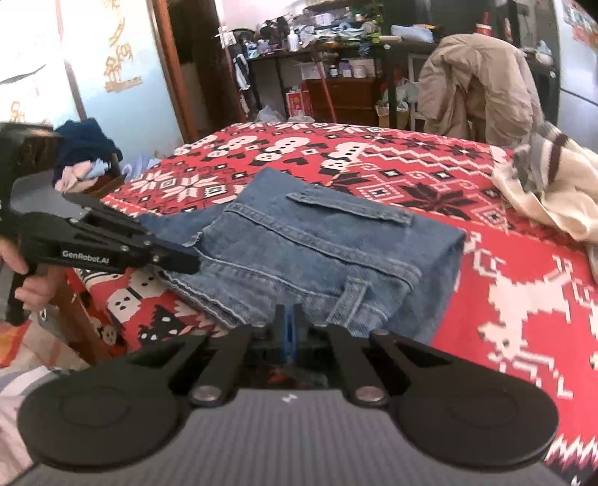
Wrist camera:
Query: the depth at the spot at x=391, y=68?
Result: 123.1 cm
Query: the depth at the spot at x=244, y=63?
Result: 176.6 cm
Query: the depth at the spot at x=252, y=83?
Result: 195.4 cm
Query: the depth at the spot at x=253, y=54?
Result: 183.9 cm
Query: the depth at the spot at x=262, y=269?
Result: 20.2 cm
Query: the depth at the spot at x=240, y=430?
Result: 4.4 cm
